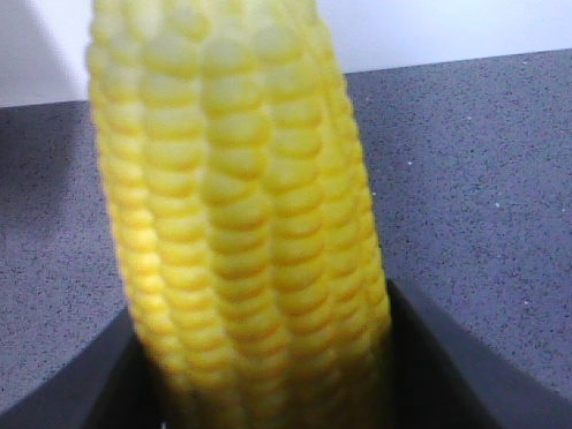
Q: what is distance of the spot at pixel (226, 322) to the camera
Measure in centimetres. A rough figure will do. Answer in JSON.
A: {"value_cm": 9}
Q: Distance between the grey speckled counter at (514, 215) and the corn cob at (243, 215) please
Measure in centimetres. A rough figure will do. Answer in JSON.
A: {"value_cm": 42}
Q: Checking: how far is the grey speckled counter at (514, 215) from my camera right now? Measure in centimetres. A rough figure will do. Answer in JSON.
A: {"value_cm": 45}
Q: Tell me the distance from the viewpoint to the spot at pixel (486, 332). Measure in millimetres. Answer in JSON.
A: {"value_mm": 418}
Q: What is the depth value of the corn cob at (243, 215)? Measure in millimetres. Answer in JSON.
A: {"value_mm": 82}
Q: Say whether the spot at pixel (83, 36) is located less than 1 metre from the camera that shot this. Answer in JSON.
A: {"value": true}
